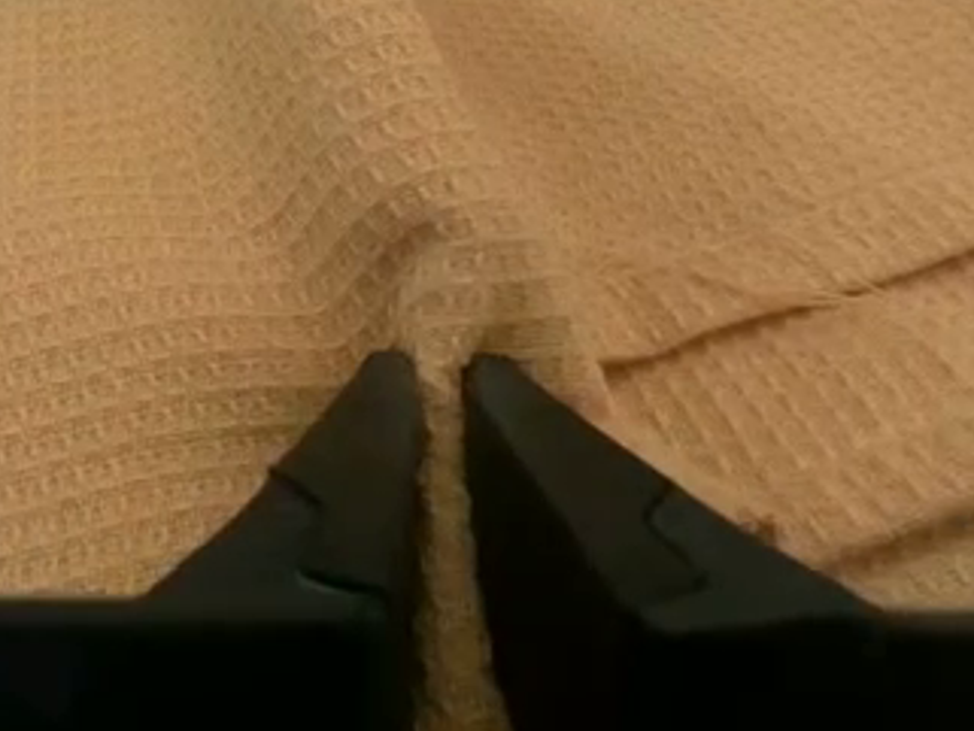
[INFO] fingertip-to-thin orange-tan cloth towel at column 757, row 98 lateral offset: Right: 5.1 cm
[INFO] up-down alignment to the thin orange-tan cloth towel, tool frame: Up: 2.1 cm
[INFO] the thin orange-tan cloth towel offset from the fingertips along pointing direction: 5.0 cm
